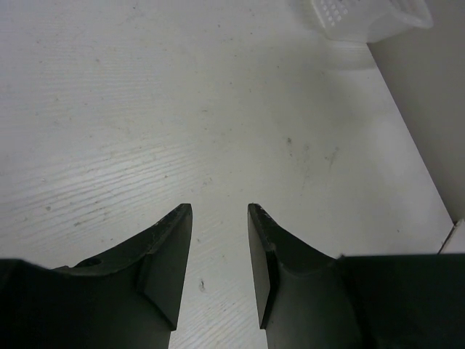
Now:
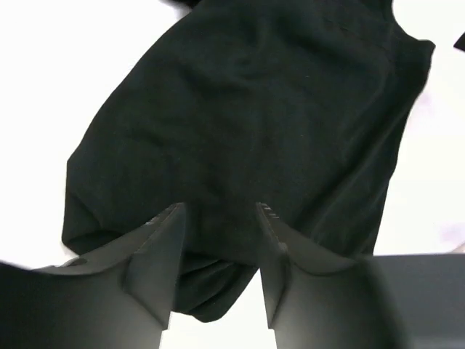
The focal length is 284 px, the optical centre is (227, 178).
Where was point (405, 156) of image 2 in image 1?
hidden
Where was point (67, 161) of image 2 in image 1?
out of view
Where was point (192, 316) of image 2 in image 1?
out of view
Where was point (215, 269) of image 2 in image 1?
out of view
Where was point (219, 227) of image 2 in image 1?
out of view
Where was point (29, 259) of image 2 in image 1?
out of view
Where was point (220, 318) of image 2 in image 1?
out of view
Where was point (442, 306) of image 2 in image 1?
on the gripper
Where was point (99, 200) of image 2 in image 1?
out of view
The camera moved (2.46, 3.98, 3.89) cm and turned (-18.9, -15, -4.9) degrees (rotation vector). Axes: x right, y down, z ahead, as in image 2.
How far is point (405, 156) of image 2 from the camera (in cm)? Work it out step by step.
In image 1: hidden, so can't triangulate
Depth by eye ≈ 25.9 cm
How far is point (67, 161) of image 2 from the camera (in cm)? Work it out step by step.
In image 1: out of view, so can't triangulate
Depth by eye ≈ 15.8 cm
